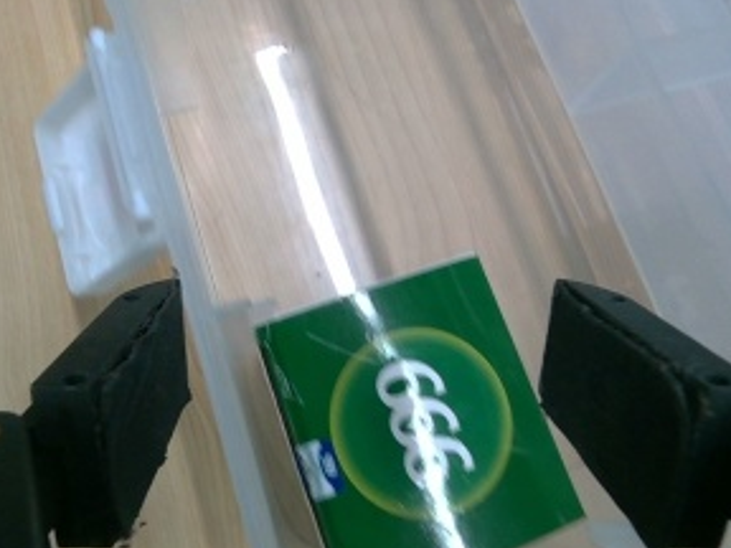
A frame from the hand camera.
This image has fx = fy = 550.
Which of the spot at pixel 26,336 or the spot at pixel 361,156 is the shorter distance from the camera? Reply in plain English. Of the spot at pixel 26,336 and the spot at pixel 361,156, nearest the camera position is the spot at pixel 26,336.
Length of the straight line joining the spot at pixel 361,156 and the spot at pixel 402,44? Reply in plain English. distance from the spot at pixel 361,156 to the spot at pixel 402,44 is roughly 6.9 cm
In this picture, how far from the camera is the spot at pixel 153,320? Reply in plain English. The scene depth at the spot at pixel 153,320 is 8.3 cm.
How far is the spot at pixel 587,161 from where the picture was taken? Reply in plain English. The spot at pixel 587,161 lies at roughly 29.3 cm from the camera.
